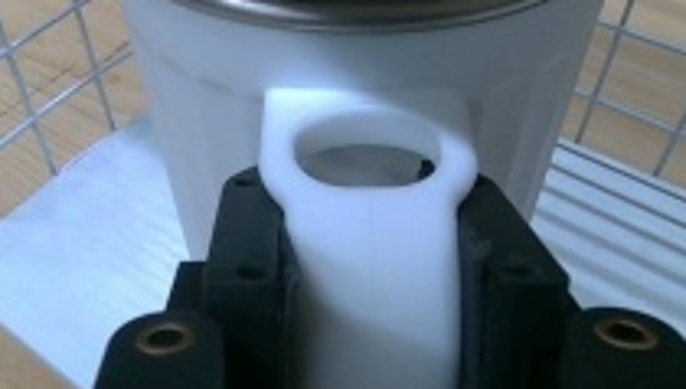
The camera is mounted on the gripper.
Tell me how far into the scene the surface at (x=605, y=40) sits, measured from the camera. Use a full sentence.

Along the camera's viewing axis, the surface at (x=605, y=40) is 29 cm out.

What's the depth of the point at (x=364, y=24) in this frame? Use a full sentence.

In this image, the depth of the point at (x=364, y=24) is roughly 7 cm.

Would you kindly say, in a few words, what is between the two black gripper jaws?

A white piece with an oval hole

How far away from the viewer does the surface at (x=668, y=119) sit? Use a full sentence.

The surface at (x=668, y=119) has a depth from the camera of 27 cm.

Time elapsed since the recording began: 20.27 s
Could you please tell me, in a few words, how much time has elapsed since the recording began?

20.27 s

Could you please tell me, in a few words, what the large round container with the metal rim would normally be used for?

Holding things

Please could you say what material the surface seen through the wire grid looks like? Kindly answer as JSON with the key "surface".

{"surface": "wood"}

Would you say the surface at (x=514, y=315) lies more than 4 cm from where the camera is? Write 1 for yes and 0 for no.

1

